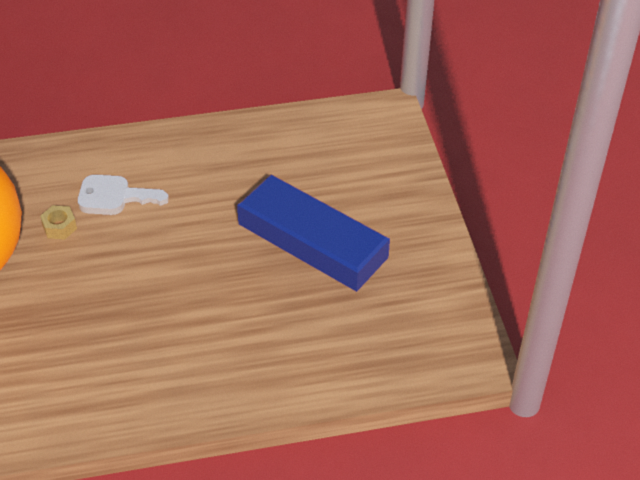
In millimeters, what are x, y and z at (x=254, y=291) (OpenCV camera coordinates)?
(-27, 21, 485)

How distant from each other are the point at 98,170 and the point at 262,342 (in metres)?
0.121

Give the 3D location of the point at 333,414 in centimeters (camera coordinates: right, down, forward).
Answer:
(0.5, 6.5, 44.6)

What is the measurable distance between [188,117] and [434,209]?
0.124 meters

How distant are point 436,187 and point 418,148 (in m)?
0.025

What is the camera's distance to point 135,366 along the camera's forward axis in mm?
460

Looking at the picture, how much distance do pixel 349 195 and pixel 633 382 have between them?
0.143 meters

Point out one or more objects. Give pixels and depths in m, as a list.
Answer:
- block (314,232): 0.487 m

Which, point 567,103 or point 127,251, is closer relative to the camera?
point 127,251

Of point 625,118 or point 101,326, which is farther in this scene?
point 625,118

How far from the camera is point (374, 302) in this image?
482 mm

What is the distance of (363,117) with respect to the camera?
0.554 metres

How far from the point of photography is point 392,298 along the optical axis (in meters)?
0.483

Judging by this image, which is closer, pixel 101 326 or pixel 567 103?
pixel 101 326

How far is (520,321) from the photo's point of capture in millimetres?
490

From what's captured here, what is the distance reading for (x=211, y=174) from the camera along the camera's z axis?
529mm

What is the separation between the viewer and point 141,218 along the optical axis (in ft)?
1.676

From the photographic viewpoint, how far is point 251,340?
468 millimetres
